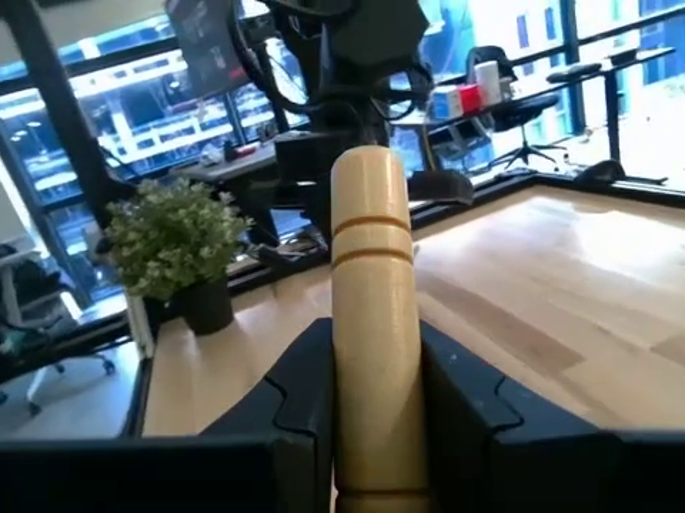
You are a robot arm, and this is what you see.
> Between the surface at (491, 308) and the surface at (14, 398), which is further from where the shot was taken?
surface at (14, 398)
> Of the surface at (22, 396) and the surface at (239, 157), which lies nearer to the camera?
surface at (239, 157)
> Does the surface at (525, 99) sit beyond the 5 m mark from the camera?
no
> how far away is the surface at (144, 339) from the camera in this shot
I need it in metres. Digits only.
0.65
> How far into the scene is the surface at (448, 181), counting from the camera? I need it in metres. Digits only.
0.32
